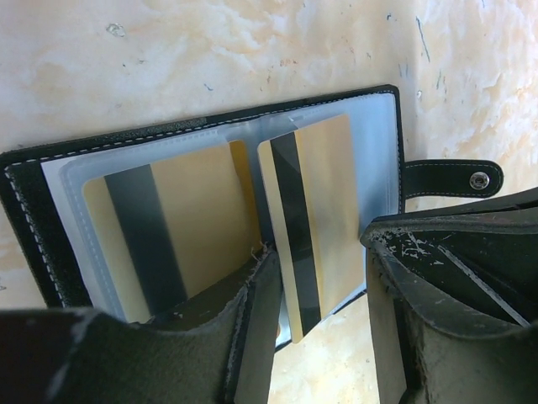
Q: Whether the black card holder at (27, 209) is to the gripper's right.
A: no
